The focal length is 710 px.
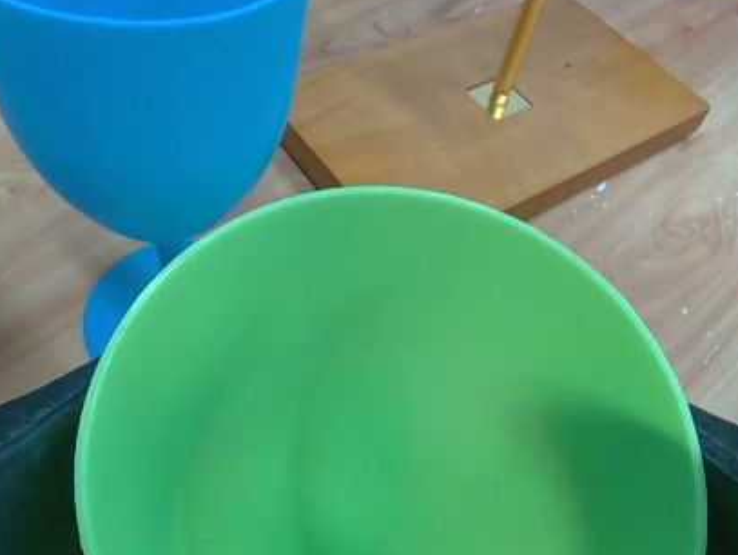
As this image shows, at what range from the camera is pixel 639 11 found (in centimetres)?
46.9

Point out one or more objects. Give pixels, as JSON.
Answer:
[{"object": "green glass", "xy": [396, 452]}]

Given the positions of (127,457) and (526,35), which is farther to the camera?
(526,35)

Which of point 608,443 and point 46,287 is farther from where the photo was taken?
point 46,287

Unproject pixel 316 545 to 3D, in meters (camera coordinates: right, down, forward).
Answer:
(-0.009, 0.048, 0.126)

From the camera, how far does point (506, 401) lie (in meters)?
0.12

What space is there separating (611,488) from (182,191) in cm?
12.6

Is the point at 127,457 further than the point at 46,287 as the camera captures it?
No

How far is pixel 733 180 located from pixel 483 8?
18.4cm

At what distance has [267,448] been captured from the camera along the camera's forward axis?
0.416 feet

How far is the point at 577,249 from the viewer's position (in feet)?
1.12

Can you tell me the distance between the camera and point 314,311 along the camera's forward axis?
0.12m

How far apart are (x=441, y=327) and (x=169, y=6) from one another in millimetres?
143

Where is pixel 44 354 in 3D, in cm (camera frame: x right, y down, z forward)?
(-12.5, 3.0, 27.2)

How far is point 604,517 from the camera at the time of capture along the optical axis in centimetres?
10.6

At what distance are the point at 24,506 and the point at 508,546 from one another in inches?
2.95

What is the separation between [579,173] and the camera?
344mm

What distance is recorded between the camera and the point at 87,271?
0.971 ft
